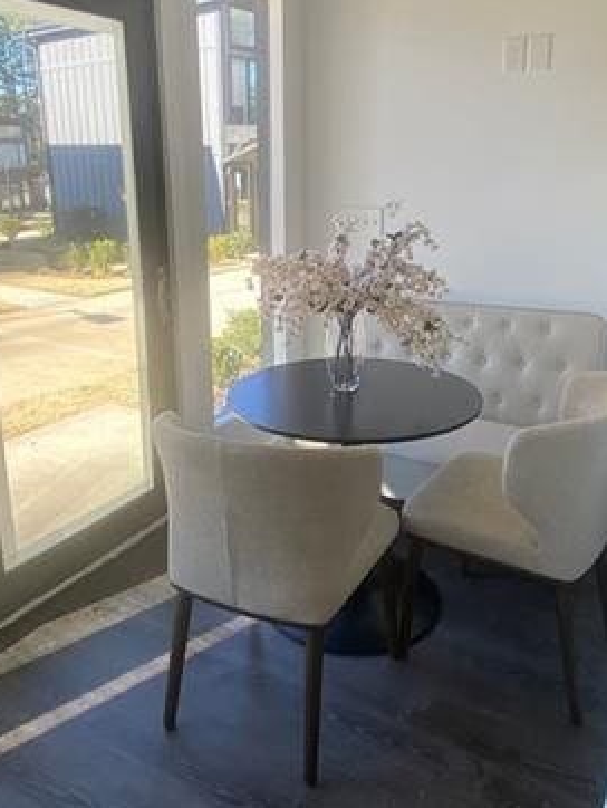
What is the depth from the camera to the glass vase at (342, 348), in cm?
238.9
